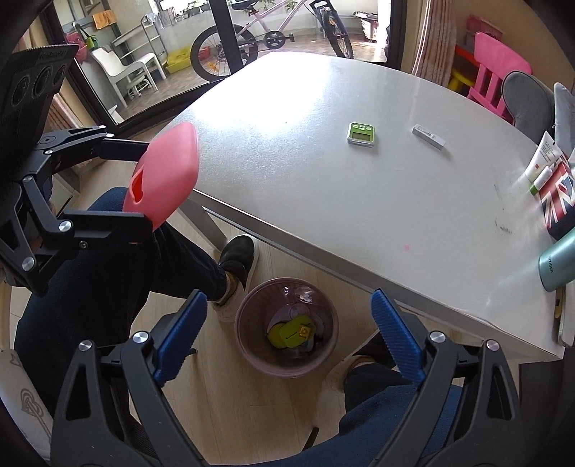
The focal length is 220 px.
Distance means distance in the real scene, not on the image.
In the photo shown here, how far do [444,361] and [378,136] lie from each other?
1.021 ft

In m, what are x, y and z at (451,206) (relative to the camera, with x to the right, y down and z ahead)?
(0.205, -0.033, 0.220)

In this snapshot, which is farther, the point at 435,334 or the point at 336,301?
the point at 336,301

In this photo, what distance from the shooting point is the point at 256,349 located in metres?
0.47

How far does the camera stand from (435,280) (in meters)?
0.19

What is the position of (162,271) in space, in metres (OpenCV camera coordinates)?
(-0.193, 0.059, 0.301)

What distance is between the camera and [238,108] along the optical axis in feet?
1.21

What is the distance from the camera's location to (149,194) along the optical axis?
97mm

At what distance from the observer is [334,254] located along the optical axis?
21.7 cm

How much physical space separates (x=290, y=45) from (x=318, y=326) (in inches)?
97.70

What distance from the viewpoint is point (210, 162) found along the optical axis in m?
0.30

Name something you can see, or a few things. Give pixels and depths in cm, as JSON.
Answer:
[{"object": "yellow brick", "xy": [304, 331], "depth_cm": 54.7}, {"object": "round purple bin", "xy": [248, 345], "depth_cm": 43.6}]

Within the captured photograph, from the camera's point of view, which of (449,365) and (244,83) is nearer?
(449,365)

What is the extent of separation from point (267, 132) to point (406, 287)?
0.28 m

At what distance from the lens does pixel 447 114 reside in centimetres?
30.7

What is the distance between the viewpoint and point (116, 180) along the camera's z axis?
1067mm

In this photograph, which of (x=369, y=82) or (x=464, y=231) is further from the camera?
(x=369, y=82)

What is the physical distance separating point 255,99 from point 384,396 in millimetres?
498
